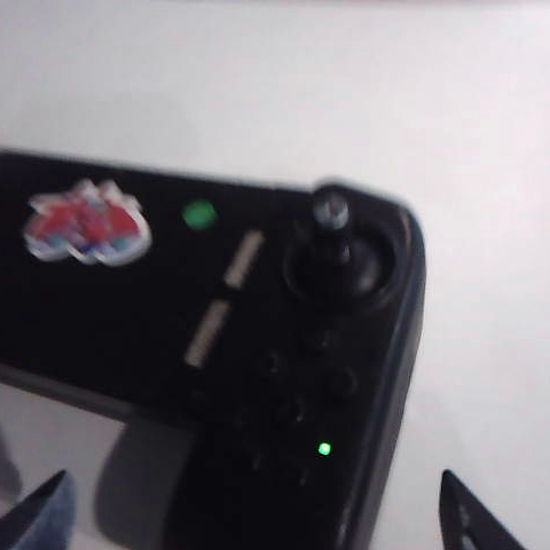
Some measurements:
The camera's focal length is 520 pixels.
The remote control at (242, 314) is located 2 in from the end effector's fingertips.
